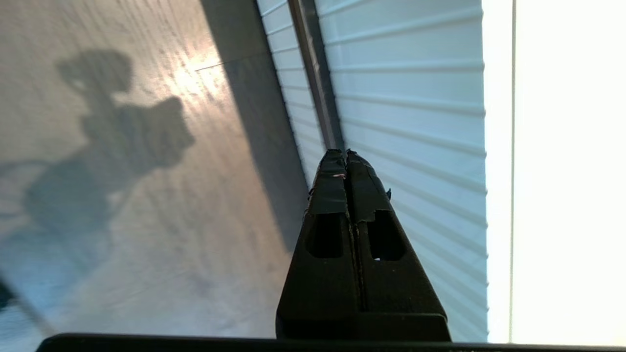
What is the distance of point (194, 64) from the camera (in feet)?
1.503

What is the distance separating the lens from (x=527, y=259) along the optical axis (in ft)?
0.613

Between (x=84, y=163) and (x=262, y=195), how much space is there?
0.873 ft

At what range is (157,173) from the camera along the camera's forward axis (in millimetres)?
479

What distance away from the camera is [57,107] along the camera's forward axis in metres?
0.408

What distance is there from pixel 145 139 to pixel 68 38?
0.495ft

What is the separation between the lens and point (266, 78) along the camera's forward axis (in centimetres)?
50.5

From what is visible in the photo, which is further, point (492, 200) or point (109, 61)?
point (109, 61)

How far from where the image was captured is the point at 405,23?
0.164m

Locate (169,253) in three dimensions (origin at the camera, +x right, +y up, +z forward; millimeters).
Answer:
(-240, -128, 521)

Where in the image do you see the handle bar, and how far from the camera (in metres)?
(315, 73), 0.256 metres

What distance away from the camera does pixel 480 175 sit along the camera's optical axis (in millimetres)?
159

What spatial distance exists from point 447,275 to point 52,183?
504 mm

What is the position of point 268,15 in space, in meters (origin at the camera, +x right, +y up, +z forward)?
(-0.051, 0.181, 0.351)

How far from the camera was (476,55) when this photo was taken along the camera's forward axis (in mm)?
136

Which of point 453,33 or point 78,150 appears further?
point 78,150

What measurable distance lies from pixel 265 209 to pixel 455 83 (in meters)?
0.459

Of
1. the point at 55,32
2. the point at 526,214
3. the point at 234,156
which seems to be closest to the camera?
the point at 526,214
